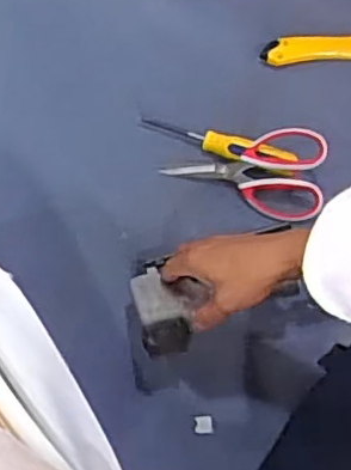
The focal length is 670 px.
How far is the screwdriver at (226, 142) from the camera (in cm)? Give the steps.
Edge pixels: (140, 121), (286, 161)
Actual size across the view ≈ 18.4 cm
Size in the image = √((286 − 140)² + (161 − 121)²) = 151 px
Depth = focal length × actual size / size in the image = 670 × 18.4 / 151 = 81.6 cm
